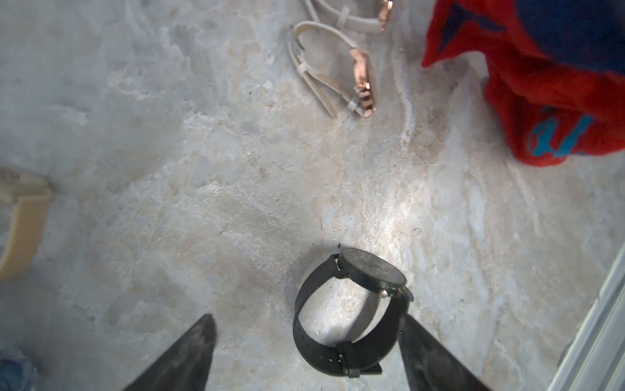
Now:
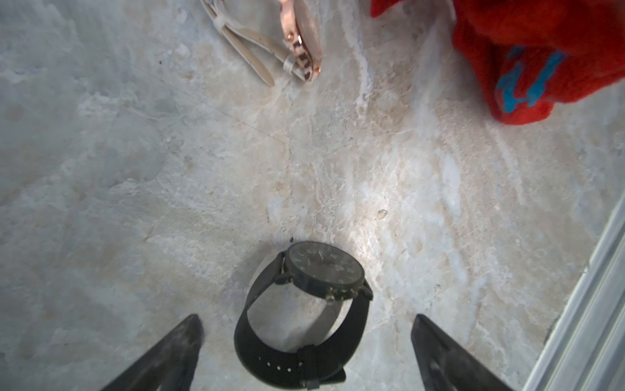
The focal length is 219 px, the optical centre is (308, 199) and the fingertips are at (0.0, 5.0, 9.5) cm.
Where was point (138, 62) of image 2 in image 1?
[233, 92]
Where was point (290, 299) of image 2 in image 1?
[333, 298]
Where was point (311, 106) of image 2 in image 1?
[364, 136]
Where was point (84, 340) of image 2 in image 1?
[160, 314]
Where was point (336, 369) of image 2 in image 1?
[375, 362]
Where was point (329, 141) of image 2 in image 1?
[377, 166]
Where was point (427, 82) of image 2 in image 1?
[460, 125]
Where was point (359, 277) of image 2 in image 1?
[403, 280]
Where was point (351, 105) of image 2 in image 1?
[396, 139]
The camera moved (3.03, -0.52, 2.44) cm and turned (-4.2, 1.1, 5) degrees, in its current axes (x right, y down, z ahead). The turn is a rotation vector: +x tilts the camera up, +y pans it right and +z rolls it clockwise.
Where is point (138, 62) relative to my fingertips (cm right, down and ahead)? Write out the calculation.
In image 1: (233, 92)
Lens distortion: small
Without the rotation = (233, 92) rotated by (4.2, -1.1, -5) degrees = (215, 78)
Shift in x = 215 - 138 = 77 px
Pixels from centre = 215 - 308 = -93 px
Depth = (focal length · move right - pixels from centre · move ahead) / shift = (219 · 3.03 - (-93) · 2.44) / 77 = (663.57 - (-226.92)) / 77 = 890.49 / 77 = 11.6 cm
Right of the camera ≈ -9.0 cm
Down from the camera ≈ -6.8 cm
Offset = (right, down, depth) - fingertips = (-9.0, -6.8, 11.6) - (0.0, 5.0, 9.5) = (-9.0, -11.8, 2.1) cm
Would the fingertips close on that exact spot? no
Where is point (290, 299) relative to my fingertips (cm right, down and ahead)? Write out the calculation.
In image 1: (333, 298)
Lens distortion: small
Without the rotation = (333, 298) rotated by (4.2, -1.1, -5) degrees = (336, 277)
Shift in x = 336 - 290 = 46 px
Pixels from centre = 336 - 308 = 28 px
Depth = (focal length · move right - pixels from centre · move ahead) / shift = (219 · 3.03 - 28 · 2.44) / 46 = (663.57 - 68.32) / 46 = 595.25 / 46 = 12.9 cm
Right of the camera ≈ -1.0 cm
Down from the camera ≈ 5.6 cm
Offset = (right, down, depth) - fingertips = (-1.0, 5.6, 12.9) - (0.0, 5.0, 9.5) = (-1.0, 0.6, 3.4) cm
Would the fingertips close on that exact spot? no
